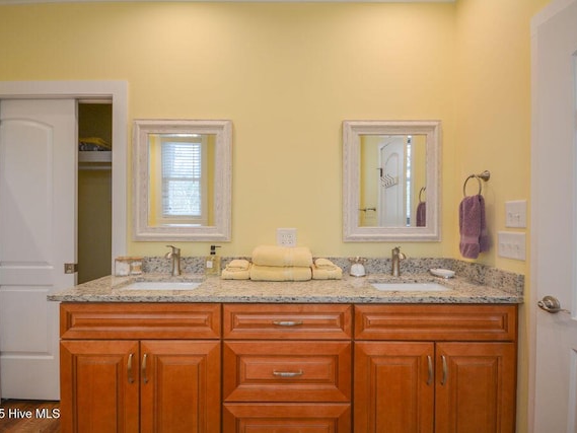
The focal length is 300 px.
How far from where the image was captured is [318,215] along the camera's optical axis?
75.0 inches

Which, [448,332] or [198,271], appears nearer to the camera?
[448,332]

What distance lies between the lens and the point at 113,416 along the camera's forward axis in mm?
1347

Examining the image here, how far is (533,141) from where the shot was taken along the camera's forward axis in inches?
49.8

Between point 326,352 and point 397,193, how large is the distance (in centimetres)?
105

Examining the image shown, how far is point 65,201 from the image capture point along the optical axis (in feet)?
6.51

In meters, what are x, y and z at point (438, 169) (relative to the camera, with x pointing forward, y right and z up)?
(1.87, 0.94, 0.29)

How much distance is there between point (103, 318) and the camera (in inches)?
53.7

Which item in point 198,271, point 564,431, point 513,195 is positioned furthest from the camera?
point 198,271

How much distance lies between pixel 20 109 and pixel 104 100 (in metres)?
0.56

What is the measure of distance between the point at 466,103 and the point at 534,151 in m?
0.64

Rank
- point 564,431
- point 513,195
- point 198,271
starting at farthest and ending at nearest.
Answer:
point 198,271, point 513,195, point 564,431

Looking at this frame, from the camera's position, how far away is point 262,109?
6.24 ft

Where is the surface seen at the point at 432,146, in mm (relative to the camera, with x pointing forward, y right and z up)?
(1874, 899, 436)

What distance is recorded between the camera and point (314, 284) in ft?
5.15

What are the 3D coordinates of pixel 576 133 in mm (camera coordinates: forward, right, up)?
(1071, 1029, 297)

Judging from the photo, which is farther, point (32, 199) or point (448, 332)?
point (32, 199)

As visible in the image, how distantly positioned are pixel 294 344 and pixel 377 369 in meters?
0.38

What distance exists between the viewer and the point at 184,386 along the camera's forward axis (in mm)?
1338

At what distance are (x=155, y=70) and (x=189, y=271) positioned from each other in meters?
1.28

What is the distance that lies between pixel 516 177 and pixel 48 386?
301 centimetres

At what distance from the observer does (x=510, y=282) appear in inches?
54.6

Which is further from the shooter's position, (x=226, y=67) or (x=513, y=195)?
(x=226, y=67)
